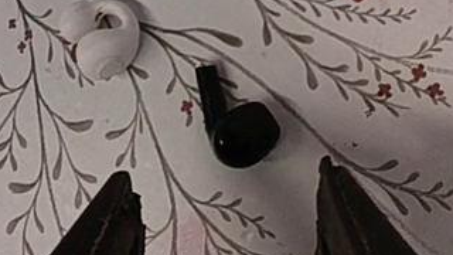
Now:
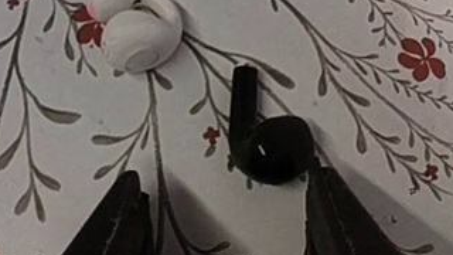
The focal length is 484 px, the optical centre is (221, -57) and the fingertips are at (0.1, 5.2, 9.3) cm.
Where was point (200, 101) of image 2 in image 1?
[171, 80]
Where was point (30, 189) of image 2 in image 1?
[79, 187]
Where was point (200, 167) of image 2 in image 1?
[185, 136]
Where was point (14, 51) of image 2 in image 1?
[35, 86]
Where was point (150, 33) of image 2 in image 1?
[107, 48]
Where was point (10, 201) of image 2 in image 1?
[70, 200]
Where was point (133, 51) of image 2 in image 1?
[100, 67]
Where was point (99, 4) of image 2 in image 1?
[69, 33]
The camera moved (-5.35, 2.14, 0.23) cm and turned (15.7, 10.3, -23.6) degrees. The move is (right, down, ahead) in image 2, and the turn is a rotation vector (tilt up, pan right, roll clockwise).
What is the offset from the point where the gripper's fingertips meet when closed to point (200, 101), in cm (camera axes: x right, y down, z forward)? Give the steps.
Match in image 1: (171, 80)
Lens distortion: small
With the camera's turn undone = (171, 80) rotated by (-15.7, -10.3, 23.6) degrees = (-20, 188)
Disparity in x = -20 − 200 = -220 px
Pixels from centre = -20 − 221 = -241 px
Depth = (focal length × move right − pixels from centre × move ahead) ÷ disparity = (484 × (-5.35) − (-241) × 0.23) ÷ (-220) = (-2589.4 − (-55.43)) ÷ (-220) = -2533.97 ÷ (-220) = 11.5 cm
Right of the camera = (x − centre x) × depth ÷ focal length = (200 − 221) × 11.5 ÷ 484 = -0.5 cm
Down from the camera = (y − centre y) × depth ÷ focal length = (101 − (-57)) × 11.5 ÷ 484 = 3.8 cm
From the fingertips = (right, down, depth) − fingertips = (-0.5, 3.8, 11.5) − (0.1, 5.2, 9.3) = (-0.6, -1.4, 2.2) cm
Would the fingertips close on that exact spot? no
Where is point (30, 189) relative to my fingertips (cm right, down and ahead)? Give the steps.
Match in image 1: (79, 187)
Lens distortion: too large to triangulate
Estimated depth ≈ 9.6 cm
Right of the camera ≈ -4.4 cm
Down from the camera ≈ 5.6 cm
From the fingertips = (right, down, depth) − fingertips = (-4.4, 5.6, 9.6) − (0.1, 5.2, 9.3) = (-4.5, 0.4, 0.3) cm
Would the fingertips close on that exact spot? maybe
